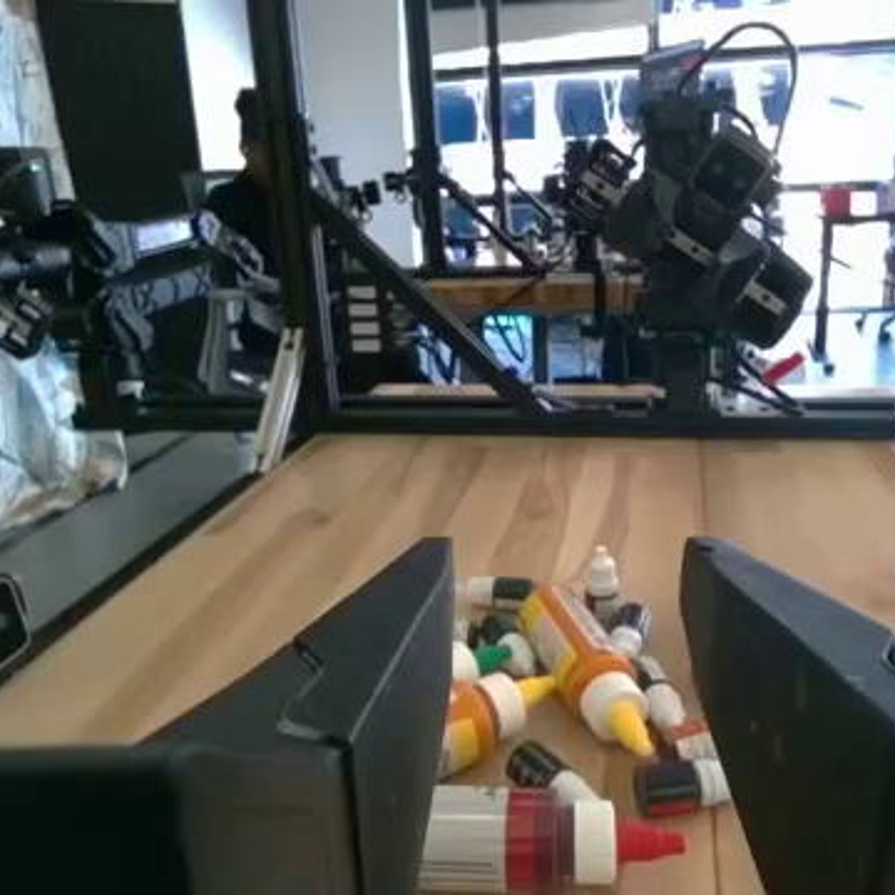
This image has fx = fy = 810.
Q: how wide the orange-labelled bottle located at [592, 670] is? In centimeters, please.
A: Somewhere near 3.2 centimeters.
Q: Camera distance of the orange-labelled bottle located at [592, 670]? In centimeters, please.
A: Approximately 36.5 centimeters.
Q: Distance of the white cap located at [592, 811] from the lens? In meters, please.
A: Approximately 0.286 meters.
